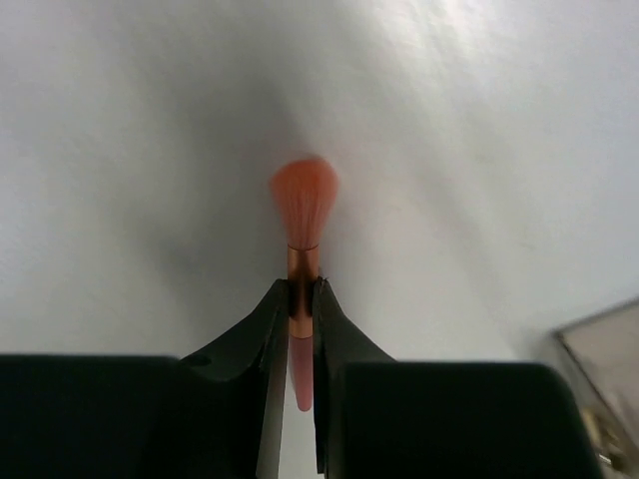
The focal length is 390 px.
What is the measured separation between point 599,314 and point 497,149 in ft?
0.300

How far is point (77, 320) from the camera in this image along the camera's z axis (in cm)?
16.2

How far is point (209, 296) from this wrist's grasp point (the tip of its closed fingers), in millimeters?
38

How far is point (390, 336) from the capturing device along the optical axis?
0.546 feet

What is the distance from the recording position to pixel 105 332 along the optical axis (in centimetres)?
16.6

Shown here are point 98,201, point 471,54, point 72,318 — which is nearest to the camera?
point 471,54

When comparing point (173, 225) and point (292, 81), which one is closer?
point (292, 81)

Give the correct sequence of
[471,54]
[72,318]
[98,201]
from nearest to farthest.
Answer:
[471,54], [98,201], [72,318]

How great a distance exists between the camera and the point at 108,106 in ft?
0.384

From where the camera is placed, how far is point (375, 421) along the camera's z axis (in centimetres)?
3.1

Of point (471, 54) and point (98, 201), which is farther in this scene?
point (98, 201)

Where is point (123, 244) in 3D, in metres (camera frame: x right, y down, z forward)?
(-0.072, 0.000, 0.143)

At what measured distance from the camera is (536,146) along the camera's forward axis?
4.85 inches

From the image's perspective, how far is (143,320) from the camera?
6.38 inches

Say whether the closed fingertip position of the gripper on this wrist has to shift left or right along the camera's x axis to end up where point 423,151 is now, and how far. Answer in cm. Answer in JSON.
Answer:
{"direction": "right", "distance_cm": 3.9}

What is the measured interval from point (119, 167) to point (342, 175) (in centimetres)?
7.3

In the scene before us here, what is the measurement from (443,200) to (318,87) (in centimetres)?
5.6

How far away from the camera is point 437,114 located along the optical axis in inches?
4.65

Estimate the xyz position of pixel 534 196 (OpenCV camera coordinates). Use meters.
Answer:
(0.073, -0.017, 0.132)

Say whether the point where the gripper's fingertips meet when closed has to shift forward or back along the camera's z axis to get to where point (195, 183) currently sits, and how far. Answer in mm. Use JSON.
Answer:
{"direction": "back", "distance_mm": 20}

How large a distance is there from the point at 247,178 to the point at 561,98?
10.0cm

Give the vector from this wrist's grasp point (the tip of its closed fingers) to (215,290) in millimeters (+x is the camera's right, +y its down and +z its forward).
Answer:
(-35, 1, 4)

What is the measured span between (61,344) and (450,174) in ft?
0.576

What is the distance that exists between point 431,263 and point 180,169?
9.5 centimetres

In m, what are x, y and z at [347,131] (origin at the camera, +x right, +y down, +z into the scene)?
(0.009, -0.035, 0.121)

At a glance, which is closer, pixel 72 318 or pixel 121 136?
pixel 121 136

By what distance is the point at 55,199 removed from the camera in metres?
0.133
